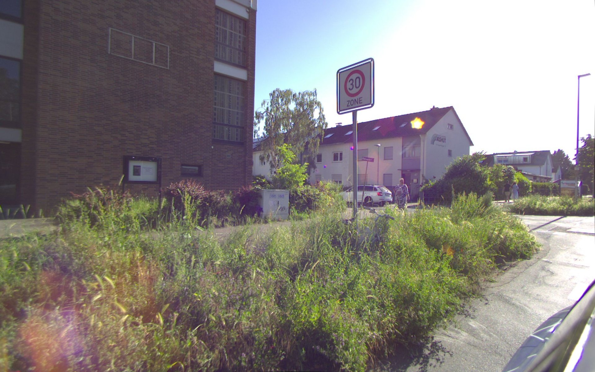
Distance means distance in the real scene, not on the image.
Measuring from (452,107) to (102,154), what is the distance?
3216 centimetres

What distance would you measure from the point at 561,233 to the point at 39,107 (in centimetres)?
1671

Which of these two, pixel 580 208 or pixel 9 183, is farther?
pixel 580 208

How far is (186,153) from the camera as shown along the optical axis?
510 inches

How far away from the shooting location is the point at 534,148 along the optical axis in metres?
74.7

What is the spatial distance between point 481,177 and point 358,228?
21465mm

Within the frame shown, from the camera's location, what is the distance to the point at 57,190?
1017cm

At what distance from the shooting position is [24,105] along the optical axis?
36.3ft

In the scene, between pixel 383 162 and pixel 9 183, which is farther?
pixel 383 162

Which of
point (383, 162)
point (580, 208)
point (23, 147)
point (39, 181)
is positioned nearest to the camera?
point (39, 181)

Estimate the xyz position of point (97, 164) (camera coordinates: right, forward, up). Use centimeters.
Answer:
(-695, 1088, 60)

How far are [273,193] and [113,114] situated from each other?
256 inches

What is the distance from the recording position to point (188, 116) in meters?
13.0

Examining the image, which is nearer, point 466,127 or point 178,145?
point 178,145

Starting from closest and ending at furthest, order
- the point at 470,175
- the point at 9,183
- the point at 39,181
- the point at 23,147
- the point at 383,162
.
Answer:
the point at 39,181 → the point at 23,147 → the point at 9,183 → the point at 470,175 → the point at 383,162

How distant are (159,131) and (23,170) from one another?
4800 millimetres

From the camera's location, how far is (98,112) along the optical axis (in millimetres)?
10863

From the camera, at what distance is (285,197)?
35.9ft

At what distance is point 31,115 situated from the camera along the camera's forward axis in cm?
1119

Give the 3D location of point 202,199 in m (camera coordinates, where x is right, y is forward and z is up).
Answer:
(-2.80, 9.42, -0.51)

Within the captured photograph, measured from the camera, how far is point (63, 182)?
1028 centimetres

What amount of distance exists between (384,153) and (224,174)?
22.8 m

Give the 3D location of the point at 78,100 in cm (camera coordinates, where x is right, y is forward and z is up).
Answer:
(-734, 1052, 269)
